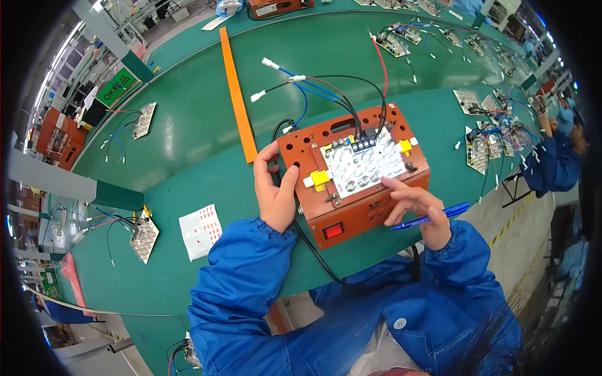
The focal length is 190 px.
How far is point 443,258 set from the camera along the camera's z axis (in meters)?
0.25

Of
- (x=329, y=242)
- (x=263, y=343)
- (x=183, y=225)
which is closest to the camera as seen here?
(x=263, y=343)

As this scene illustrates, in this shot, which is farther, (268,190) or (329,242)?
(329,242)

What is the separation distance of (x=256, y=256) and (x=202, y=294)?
13.3 centimetres

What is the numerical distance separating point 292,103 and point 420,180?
13.02 inches

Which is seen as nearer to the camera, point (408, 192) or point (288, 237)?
point (408, 192)

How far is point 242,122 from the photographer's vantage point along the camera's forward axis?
40.5 cm

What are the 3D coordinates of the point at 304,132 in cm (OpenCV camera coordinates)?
(0.4, -10.5, 32.8)

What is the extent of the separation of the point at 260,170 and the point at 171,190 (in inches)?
11.02

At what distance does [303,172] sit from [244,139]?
17.7 centimetres

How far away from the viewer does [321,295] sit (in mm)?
519

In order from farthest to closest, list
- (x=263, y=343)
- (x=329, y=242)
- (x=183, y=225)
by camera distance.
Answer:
(x=183, y=225)
(x=329, y=242)
(x=263, y=343)

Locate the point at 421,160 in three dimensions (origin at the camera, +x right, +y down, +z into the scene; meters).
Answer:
(0.225, -0.060, 0.309)

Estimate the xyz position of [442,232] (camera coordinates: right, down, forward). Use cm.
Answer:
(20.9, 6.0, 22.7)

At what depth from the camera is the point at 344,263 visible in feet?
1.18

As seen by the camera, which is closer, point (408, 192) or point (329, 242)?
point (408, 192)

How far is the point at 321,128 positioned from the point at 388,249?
28.1cm

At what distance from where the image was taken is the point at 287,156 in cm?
31.9

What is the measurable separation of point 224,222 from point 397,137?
386 millimetres

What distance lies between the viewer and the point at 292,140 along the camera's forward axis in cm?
32.5

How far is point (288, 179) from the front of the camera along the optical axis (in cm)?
29.9

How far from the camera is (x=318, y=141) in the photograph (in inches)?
12.42

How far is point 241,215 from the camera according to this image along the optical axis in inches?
15.20
